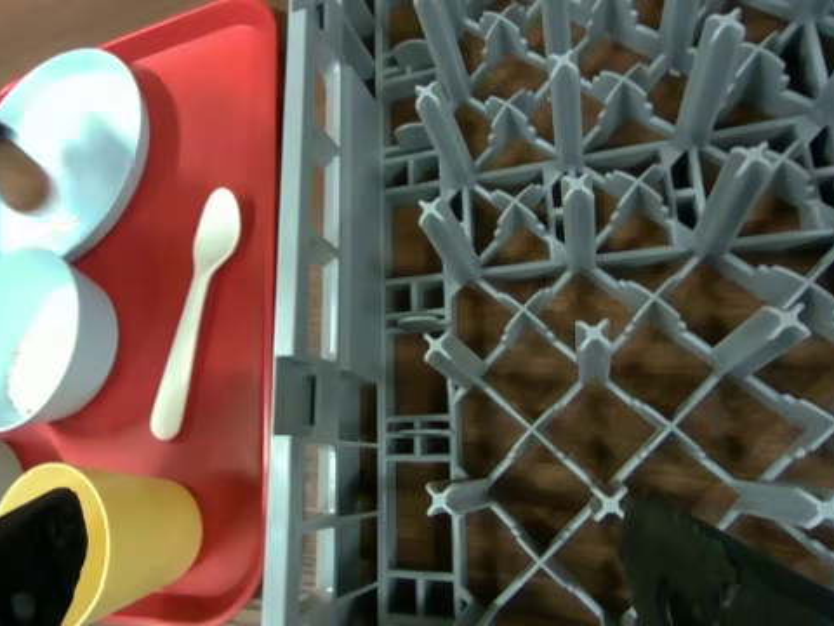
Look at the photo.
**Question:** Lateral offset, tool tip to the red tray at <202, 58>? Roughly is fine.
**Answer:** About 11 cm left, I think.

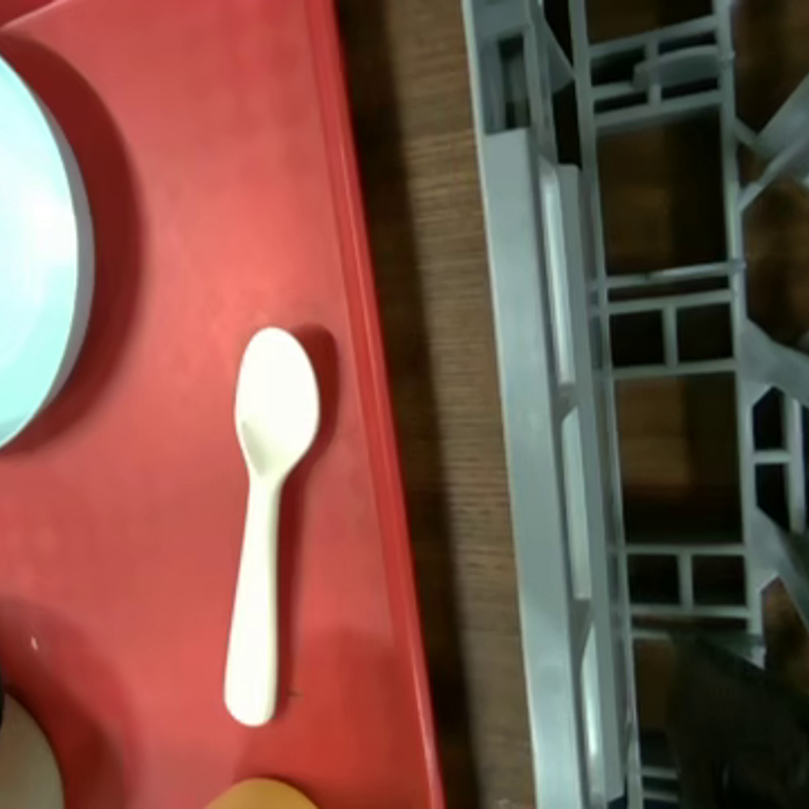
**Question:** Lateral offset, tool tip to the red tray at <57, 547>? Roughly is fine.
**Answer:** About 13 cm left, I think.

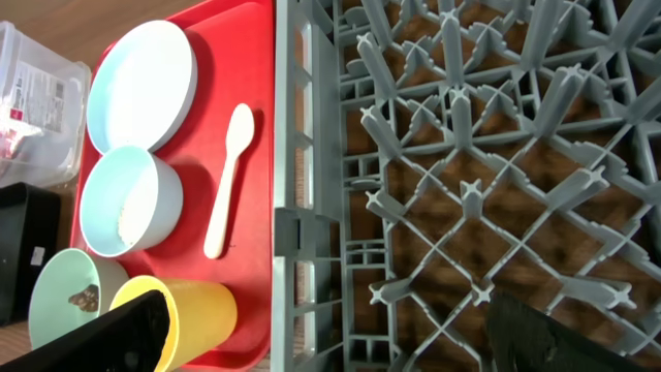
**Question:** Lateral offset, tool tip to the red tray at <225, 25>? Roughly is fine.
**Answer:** About 13 cm left, I think.

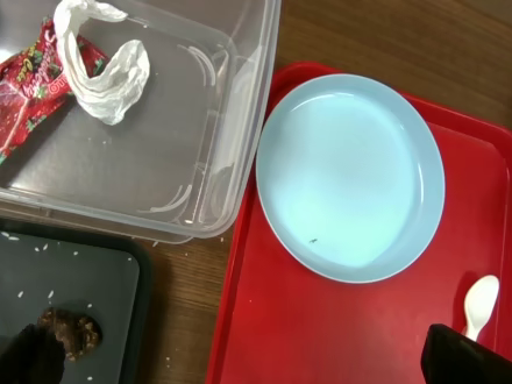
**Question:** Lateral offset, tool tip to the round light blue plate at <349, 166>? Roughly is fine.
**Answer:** About 10 cm right, I think.

